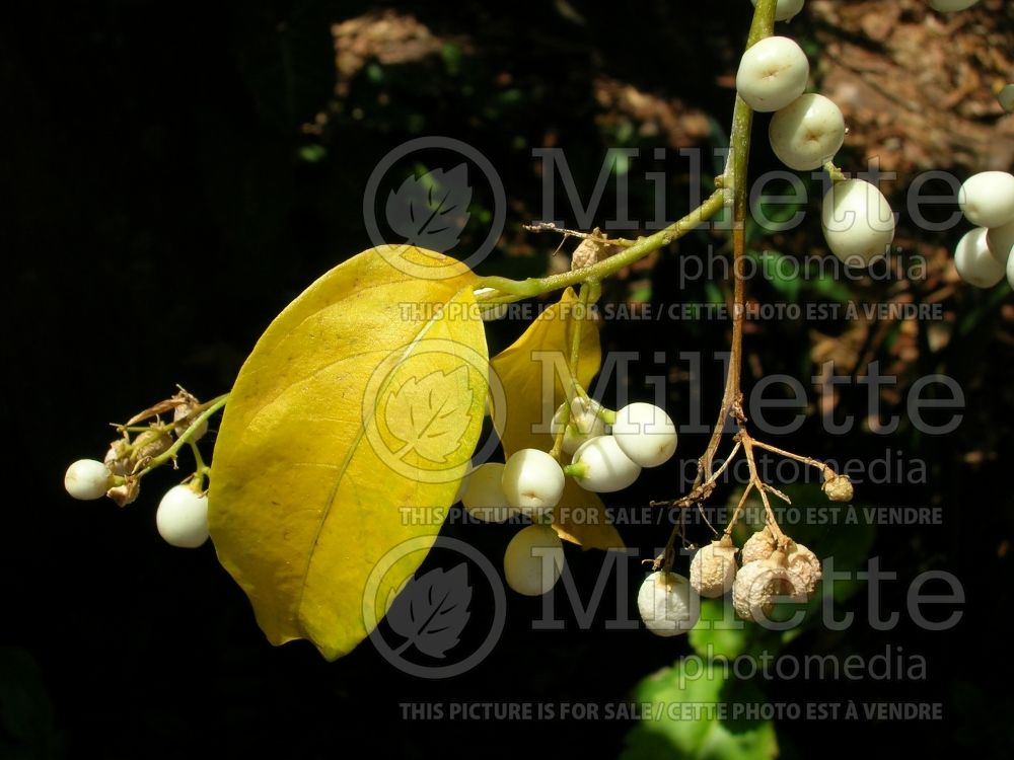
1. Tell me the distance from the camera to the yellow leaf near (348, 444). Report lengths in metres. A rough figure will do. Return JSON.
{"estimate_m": 0.15}
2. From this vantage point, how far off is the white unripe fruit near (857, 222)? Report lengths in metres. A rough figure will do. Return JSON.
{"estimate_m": 0.15}
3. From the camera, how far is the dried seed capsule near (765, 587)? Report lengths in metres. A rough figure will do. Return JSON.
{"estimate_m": 0.15}
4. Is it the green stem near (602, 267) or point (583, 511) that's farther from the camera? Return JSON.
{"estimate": "point (583, 511)"}
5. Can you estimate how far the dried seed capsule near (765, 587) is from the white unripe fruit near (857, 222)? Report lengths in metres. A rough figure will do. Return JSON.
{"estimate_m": 0.04}
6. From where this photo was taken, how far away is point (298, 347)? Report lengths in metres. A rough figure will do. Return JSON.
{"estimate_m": 0.15}
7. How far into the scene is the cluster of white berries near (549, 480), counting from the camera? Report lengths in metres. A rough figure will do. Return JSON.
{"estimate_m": 0.16}
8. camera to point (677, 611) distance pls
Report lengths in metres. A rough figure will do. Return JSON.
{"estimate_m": 0.17}
